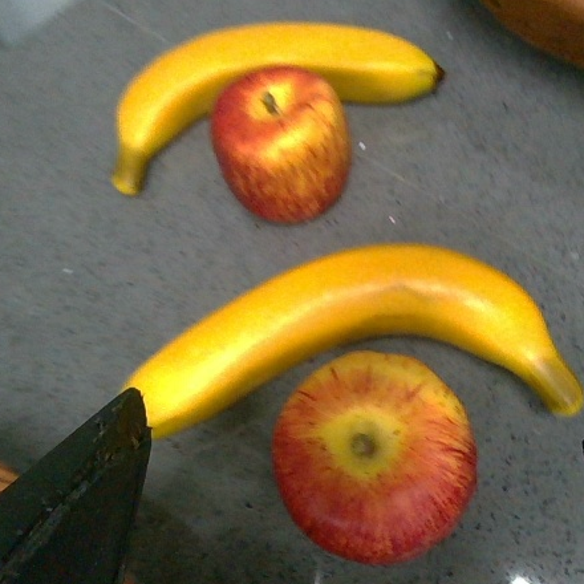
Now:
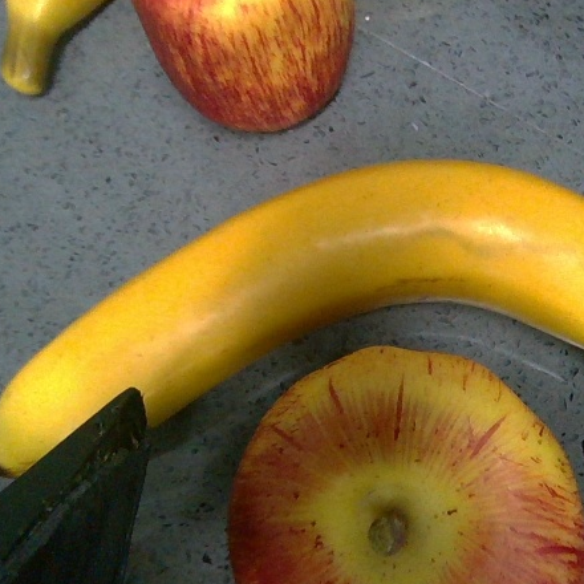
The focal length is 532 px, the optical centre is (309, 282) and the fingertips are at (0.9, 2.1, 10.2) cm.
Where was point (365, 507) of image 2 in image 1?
[349, 430]
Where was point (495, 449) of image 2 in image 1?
[419, 398]
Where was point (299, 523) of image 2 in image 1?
[313, 438]
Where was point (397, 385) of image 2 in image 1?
[368, 366]
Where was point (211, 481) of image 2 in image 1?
[251, 453]
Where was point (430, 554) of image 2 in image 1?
[384, 453]
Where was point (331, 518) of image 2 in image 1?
[330, 435]
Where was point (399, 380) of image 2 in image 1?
[369, 363]
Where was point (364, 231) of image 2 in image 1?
[354, 287]
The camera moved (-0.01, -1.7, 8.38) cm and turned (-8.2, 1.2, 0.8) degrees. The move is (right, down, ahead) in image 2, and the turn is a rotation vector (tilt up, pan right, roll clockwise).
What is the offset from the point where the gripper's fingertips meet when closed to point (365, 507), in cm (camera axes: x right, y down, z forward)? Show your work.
Match in image 1: (349, 430)
Lens distortion: small
Without the rotation = (349, 430) rotated by (8.2, -1.2, -0.8) degrees = (338, 350)
Disparity in y = 350 − 507 = -157 px
Pixels from centre = 350 − 282 = 68 px
Depth = (focal length × move down − pixels from centre × move ahead) ÷ disparity = (532 × (-1.7) − 68 × 8.38) ÷ (-157) = (-904.4 − 569.84) ÷ (-157) = -1474.24 ÷ (-157) = 9.4 cm
Right of the camera = (x − centre x) × depth ÷ focal length = (365 − 309) × 9.4 ÷ 532 = 1.0 cm
Down from the camera = (y − centre y) × depth ÷ focal length = (507 − 282) × 9.4 ÷ 532 = 4.0 cm
From the fingertips = (right, down, depth) − fingertips = (1.0, 4.0, 9.4) − (0.9, 2.1, 10.2) = (0.1, 1.9, -0.8) cm
Between the fingers? maybe
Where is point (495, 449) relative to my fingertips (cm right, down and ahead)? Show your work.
Match in image 1: (419, 398)
Lens distortion: small
Without the rotation = (419, 398) rotated by (8.2, -1.2, -0.8) degrees = (406, 318)
Disparity in y = 318 − 449 = -131 px
Pixels from centre = 318 − 282 = 36 px
Depth = (focal length × move down − pixels from centre × move ahead) ÷ disparity = (532 × (-1.7) − 36 × 8.38) ÷ (-131) = (-904.4 − 301.68) ÷ (-131) = -1206.08 ÷ (-131) = 9.2 cm
Right of the camera = (x − centre x) × depth ÷ focal length = (495 − 309) × 9.2 ÷ 532 = 3.2 cm
Down from the camera = (y − centre y) × depth ÷ focal length = (449 − 282) × 9.2 ÷ 532 = 2.9 cm
From the fingertips = (right, down, depth) − fingertips = (3.2, 2.9, 9.2) − (0.9, 2.1, 10.2) = (2.3, 0.8, -1.0) cm
Between the fingers? maybe
